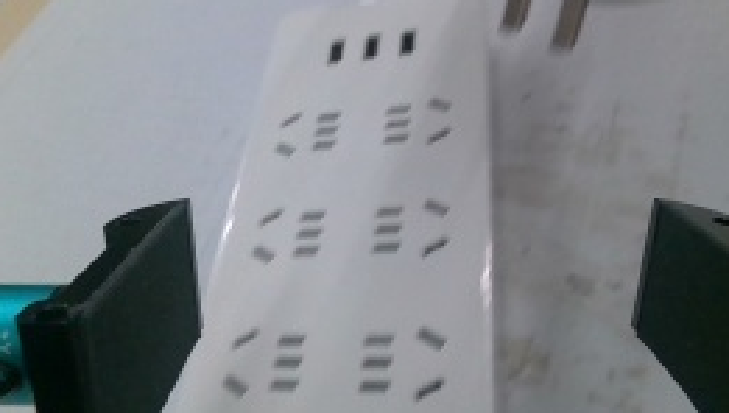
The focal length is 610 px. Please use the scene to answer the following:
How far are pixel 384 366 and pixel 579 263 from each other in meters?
0.08

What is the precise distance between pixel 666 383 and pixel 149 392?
142mm

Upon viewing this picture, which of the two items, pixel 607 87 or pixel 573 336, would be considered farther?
pixel 607 87

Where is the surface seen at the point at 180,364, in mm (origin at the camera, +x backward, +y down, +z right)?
(-99, 26, -30)

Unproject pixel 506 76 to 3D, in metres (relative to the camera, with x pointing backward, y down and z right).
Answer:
(-0.248, -0.052, 0.058)

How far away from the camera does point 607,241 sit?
19.6 cm

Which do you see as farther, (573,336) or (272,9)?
(272,9)

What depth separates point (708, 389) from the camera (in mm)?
89

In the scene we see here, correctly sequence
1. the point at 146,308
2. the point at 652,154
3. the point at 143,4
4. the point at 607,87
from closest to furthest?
the point at 146,308
the point at 652,154
the point at 607,87
the point at 143,4

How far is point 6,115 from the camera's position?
32.0 centimetres

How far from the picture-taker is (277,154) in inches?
8.36

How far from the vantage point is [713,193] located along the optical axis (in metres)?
0.20

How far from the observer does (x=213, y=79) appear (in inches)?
11.57

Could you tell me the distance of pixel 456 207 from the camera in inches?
7.16

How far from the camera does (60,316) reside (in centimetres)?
6.9

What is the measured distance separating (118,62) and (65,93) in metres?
0.03

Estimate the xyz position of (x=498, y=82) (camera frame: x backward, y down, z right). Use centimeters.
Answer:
(-24.7, -5.0, 5.4)

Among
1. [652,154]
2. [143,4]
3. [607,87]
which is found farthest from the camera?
[143,4]

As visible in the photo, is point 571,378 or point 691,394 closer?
point 691,394

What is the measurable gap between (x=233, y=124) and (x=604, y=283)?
16.9 cm

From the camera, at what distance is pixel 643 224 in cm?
19.6

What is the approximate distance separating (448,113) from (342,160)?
0.04m

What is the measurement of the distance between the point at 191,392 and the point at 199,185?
0.357 feet
